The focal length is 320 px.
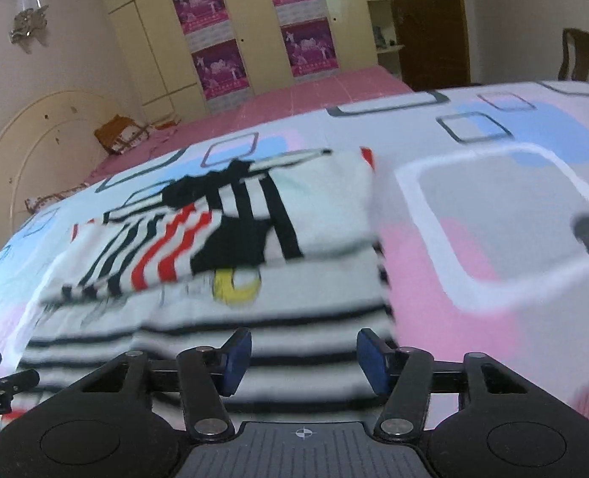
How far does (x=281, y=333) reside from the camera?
23.7cm

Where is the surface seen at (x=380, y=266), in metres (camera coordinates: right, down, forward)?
(0.074, 0.023, 0.266)

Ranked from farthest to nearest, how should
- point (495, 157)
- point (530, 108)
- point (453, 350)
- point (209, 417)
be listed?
point (530, 108) → point (495, 157) → point (453, 350) → point (209, 417)

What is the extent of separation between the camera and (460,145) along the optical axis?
395 millimetres

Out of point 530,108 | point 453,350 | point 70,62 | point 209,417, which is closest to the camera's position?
point 209,417

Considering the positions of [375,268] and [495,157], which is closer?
[375,268]

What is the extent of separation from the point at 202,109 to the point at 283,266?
2520 mm

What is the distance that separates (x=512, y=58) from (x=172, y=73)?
2816 mm

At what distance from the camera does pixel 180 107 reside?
2392mm

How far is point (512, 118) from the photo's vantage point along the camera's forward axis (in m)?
0.434

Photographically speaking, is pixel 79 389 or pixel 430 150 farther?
pixel 430 150

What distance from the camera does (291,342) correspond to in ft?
0.751

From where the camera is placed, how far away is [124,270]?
0.355 metres

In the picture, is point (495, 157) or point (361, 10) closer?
point (495, 157)

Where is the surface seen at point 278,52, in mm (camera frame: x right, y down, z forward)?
(-133, -1459, 2175)

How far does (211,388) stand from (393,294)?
0.196 metres

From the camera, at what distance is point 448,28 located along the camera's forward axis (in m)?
2.269

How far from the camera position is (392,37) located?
2323mm

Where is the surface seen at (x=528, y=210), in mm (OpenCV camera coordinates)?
(245, -35, 266)

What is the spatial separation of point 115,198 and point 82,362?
0.406 m

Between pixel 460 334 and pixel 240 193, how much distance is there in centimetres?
31.9

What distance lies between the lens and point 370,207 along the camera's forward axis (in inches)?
13.07

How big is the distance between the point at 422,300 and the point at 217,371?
18.8cm
